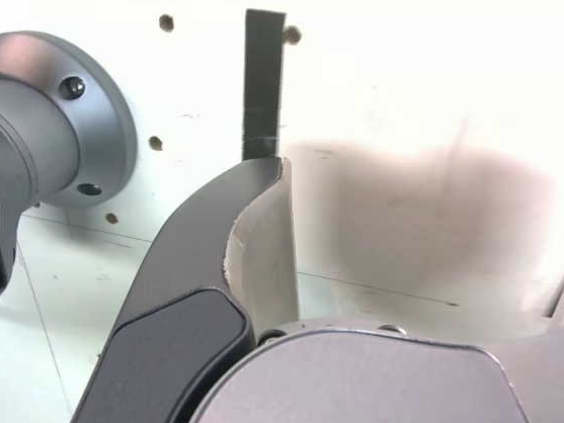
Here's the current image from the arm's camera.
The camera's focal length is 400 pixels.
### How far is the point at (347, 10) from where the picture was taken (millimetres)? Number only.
177

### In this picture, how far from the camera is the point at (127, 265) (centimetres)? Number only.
28.8

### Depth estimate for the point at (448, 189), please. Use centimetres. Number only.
20.9

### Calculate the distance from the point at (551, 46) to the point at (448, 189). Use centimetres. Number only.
7.9

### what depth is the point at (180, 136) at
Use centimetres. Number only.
22.7

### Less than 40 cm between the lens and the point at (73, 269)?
Yes.

